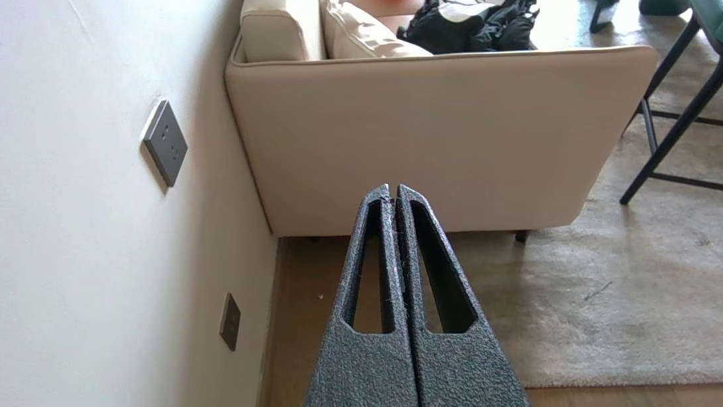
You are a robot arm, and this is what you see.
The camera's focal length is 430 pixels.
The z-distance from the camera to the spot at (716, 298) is one hundred twenty-one centimetres.
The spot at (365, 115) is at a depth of ninety centimetres.
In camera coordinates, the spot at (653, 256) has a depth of one hundred thirty-one centimetres.
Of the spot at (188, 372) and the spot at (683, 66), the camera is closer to the spot at (188, 372).
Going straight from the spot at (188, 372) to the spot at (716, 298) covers one hundred thirty-eight centimetres.
